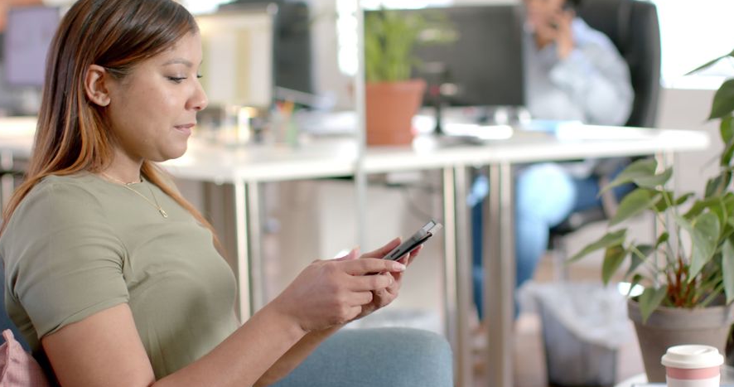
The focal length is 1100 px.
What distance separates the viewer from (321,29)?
587 centimetres

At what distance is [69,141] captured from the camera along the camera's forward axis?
1.22 metres

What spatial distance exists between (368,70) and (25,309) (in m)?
1.98

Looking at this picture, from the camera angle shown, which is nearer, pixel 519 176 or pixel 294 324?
pixel 294 324

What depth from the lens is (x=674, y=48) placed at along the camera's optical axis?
5.03 meters

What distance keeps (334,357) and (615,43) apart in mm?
2665

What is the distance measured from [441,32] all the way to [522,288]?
865mm

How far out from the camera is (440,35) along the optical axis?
351 cm

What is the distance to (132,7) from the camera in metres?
1.20

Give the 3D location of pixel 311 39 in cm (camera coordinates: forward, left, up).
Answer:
(396, 20, 56)

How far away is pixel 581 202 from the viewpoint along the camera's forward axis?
366cm

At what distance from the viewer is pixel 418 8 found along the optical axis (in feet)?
11.6

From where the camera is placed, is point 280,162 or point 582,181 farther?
point 582,181

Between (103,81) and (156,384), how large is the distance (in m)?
0.34

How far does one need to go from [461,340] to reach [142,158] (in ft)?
6.04

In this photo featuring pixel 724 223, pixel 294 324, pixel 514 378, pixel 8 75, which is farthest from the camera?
pixel 8 75

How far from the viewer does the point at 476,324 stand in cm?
407

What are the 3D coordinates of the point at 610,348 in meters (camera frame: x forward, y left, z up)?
(3.20, -0.71, -0.45)

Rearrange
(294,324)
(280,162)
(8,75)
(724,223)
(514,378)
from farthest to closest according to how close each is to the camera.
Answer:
(8,75)
(514,378)
(280,162)
(724,223)
(294,324)

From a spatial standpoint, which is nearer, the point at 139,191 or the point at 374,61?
the point at 139,191

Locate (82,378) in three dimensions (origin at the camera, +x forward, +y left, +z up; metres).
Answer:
(1.09, 0.28, -0.18)

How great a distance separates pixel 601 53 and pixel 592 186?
0.52 metres

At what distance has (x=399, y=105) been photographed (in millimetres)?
3031
